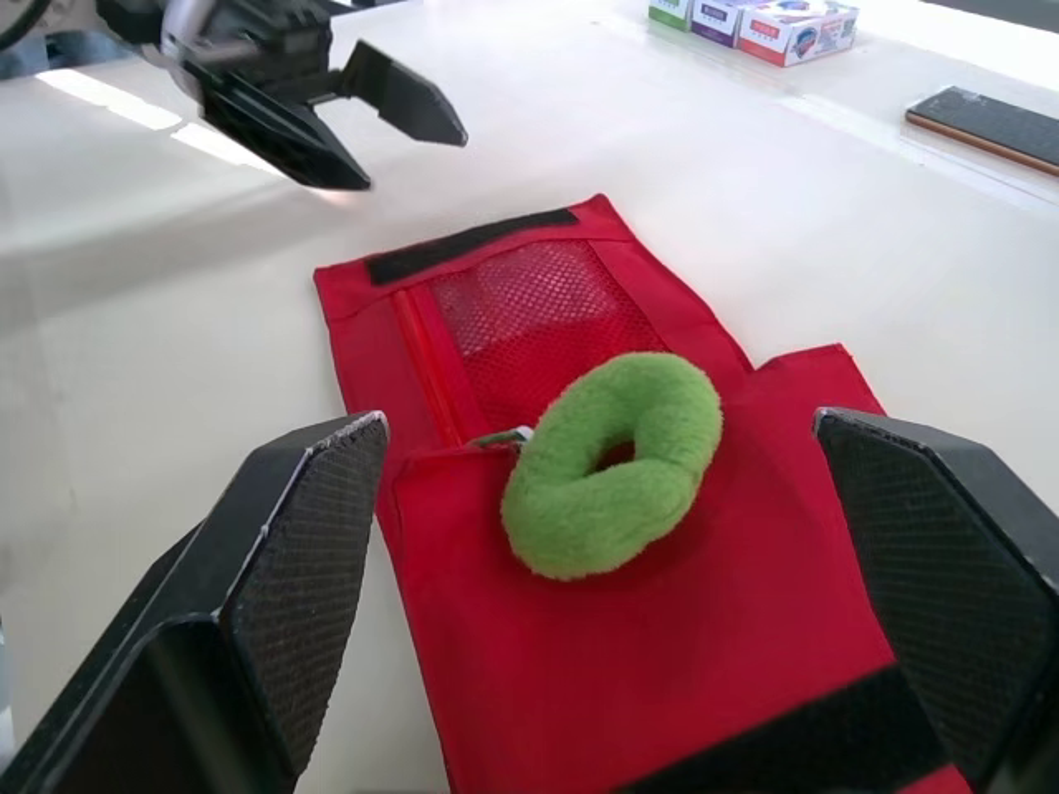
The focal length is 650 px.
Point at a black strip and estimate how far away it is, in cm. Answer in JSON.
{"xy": [472, 242], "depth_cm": 36.6}
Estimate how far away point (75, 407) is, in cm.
30.4
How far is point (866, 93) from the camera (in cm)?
50.8
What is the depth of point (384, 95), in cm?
35.6
